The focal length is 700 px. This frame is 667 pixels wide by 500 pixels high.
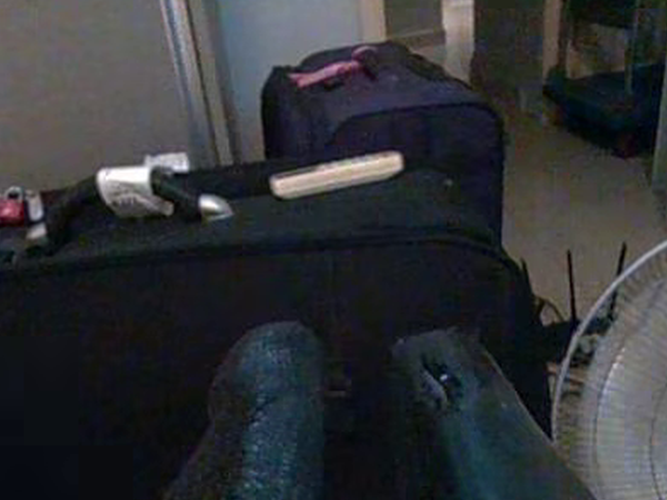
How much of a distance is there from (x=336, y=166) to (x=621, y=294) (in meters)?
0.320

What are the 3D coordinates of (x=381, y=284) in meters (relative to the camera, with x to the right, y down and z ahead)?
(0.038, 0.028, 0.559)

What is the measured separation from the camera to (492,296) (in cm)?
57.1

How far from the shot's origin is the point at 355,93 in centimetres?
83.8

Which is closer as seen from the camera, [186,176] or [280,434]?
[280,434]

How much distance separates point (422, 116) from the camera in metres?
0.775

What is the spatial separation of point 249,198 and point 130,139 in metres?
0.284

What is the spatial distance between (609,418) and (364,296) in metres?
0.314

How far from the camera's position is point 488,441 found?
0.067m

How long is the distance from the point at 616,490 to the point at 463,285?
11.88 inches

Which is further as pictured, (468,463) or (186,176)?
(186,176)

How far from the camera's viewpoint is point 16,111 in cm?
81.7

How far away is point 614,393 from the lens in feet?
2.281

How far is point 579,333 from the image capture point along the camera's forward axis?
72.1cm

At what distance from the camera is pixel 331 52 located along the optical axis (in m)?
1.034

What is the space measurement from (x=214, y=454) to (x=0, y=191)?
0.873 meters

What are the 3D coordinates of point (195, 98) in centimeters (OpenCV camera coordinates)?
(-16.4, -17.8, 83.4)

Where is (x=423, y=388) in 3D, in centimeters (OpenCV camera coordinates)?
(1.0, 1.6, 7.8)

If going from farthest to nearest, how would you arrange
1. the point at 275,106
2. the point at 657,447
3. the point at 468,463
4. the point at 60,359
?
the point at 275,106
the point at 657,447
the point at 60,359
the point at 468,463

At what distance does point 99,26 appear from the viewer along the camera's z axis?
804 millimetres

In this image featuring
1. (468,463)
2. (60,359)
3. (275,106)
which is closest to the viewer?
(468,463)

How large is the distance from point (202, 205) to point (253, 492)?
562mm
